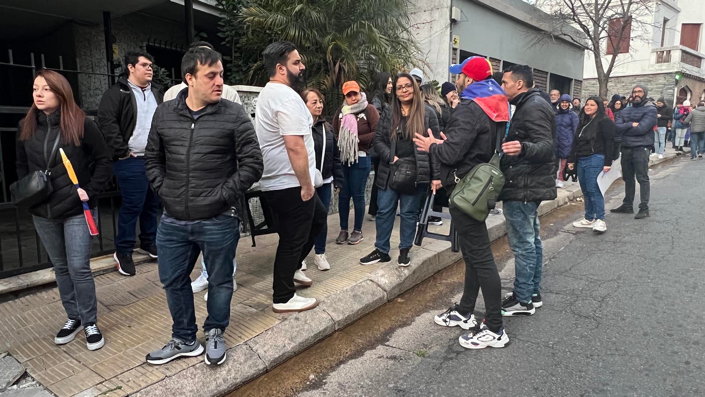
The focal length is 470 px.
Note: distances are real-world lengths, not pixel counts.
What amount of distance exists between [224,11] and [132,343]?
19.0 feet

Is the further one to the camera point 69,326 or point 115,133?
point 115,133

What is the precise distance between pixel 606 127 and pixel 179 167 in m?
5.41

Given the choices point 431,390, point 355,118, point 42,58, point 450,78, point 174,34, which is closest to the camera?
point 431,390

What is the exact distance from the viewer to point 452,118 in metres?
3.20

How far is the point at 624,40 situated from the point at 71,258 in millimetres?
27400

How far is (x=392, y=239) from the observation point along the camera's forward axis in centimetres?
552

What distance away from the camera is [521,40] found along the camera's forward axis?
13383 millimetres

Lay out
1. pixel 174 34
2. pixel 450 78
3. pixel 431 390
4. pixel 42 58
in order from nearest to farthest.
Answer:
pixel 431 390 < pixel 42 58 < pixel 174 34 < pixel 450 78

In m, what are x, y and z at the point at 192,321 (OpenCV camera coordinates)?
(-0.96, 0.74, 2.84)

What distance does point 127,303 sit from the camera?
368 centimetres

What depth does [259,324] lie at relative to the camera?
10.8ft

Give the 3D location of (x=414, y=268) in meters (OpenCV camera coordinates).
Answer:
(0.58, 0.67, 4.47)

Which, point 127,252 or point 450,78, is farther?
point 450,78

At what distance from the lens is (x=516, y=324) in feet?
11.7

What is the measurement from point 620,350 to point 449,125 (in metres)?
1.88

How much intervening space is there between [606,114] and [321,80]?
4.05m

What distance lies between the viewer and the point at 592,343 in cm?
325

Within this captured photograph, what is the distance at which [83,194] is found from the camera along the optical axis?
115 inches

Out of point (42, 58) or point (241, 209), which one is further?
point (42, 58)

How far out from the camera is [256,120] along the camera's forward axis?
3271 mm

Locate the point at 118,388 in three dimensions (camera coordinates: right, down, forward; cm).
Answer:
(-125, 101, 252)

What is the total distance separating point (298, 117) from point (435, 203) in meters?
2.43
